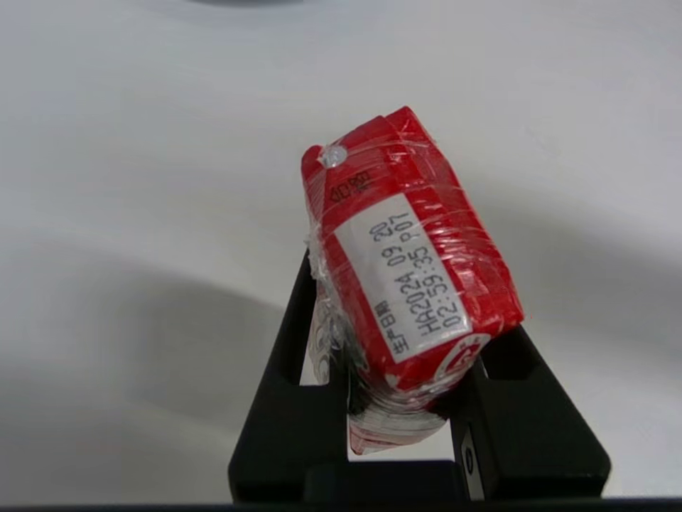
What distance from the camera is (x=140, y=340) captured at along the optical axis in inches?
8.00

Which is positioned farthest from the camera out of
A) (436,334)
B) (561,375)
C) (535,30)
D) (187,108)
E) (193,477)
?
(535,30)

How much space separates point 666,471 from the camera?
0.630 feet

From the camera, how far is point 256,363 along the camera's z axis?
0.662 feet

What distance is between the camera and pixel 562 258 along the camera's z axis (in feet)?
0.768

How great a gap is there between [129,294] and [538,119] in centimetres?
24.7

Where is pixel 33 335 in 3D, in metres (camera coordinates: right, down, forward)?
(-0.134, 0.035, 0.201)

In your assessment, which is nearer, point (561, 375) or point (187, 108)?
point (561, 375)

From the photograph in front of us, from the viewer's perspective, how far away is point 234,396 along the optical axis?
7.71 inches

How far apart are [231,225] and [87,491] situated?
126 mm

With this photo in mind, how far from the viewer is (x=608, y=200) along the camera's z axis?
0.252m

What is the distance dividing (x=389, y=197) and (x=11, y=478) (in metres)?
0.192

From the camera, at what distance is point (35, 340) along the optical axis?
201 mm

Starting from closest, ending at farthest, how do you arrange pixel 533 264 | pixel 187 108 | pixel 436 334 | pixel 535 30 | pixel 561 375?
pixel 436 334 < pixel 561 375 < pixel 533 264 < pixel 187 108 < pixel 535 30

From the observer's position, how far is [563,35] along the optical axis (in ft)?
1.009

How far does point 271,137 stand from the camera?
0.837ft

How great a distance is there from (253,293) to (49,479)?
4.20 inches

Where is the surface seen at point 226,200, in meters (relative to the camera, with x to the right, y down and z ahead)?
(-0.058, -0.028, 0.236)

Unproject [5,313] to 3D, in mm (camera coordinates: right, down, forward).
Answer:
(-148, 26, 205)

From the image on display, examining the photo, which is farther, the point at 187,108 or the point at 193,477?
the point at 187,108

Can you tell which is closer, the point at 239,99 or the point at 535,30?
the point at 239,99

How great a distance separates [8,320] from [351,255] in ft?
0.636

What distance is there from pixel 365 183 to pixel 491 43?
26.6 cm
